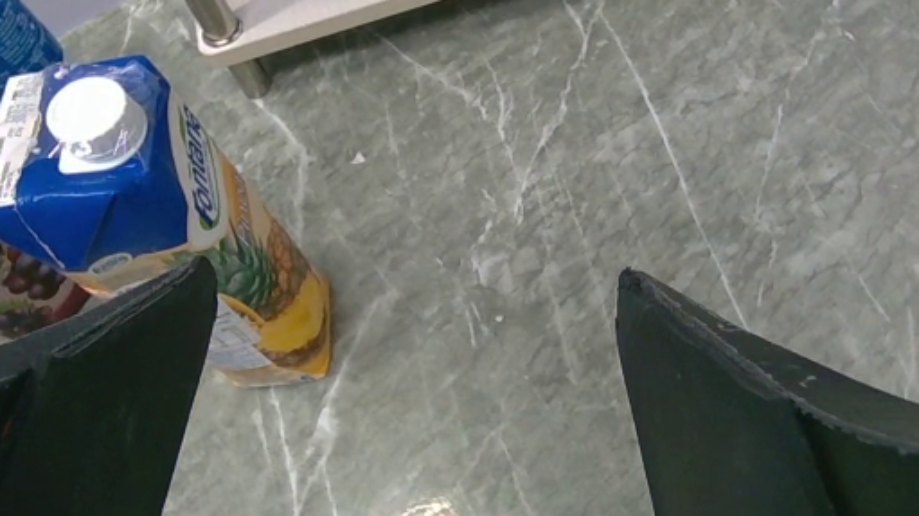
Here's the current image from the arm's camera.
If the gripper moves 4 cm in the direction it points, is it still short of the pineapple juice carton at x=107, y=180, or not? Yep.
The pineapple juice carton is on the left or the right of the end effector? Left, as far as I can tell.
